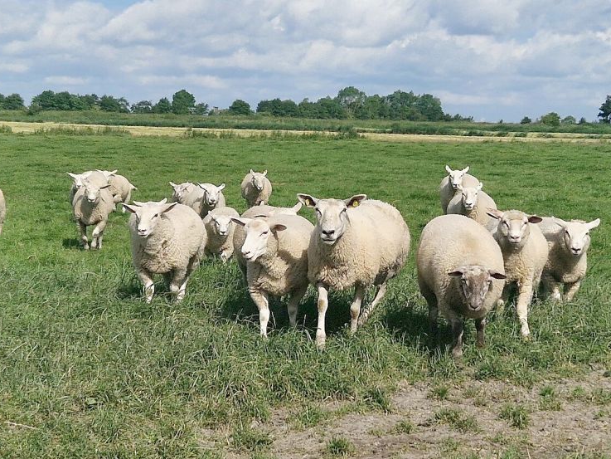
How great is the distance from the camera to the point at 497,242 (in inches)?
323

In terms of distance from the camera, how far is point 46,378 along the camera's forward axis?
6.27 m

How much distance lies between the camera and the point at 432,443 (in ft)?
16.8

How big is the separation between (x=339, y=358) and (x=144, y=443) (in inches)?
82.5

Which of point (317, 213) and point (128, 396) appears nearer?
point (128, 396)

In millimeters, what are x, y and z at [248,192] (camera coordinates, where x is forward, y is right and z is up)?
(19439, -1644, 1078)

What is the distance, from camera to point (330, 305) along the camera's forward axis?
8.35m

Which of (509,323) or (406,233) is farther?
(406,233)

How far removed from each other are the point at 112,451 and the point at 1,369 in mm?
1964

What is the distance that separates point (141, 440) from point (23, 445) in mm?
857

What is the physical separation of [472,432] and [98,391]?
3270 mm

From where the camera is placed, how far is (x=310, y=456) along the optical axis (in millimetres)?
5002

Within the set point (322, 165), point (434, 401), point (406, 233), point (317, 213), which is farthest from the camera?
point (322, 165)

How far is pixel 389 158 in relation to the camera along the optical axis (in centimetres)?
3325

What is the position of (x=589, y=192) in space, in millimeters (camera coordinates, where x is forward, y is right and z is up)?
(21119, 9161, 1207)

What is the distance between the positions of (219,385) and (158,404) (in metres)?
0.56

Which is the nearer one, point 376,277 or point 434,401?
point 434,401

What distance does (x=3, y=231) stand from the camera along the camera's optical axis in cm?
1626

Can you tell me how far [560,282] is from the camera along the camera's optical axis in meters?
8.79

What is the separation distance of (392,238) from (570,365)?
264 centimetres

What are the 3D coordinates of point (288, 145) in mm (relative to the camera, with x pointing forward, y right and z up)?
(38777, -992, 4844)

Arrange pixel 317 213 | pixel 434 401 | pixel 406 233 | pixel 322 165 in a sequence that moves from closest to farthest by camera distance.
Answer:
pixel 434 401, pixel 317 213, pixel 406 233, pixel 322 165

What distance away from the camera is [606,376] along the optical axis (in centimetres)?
628
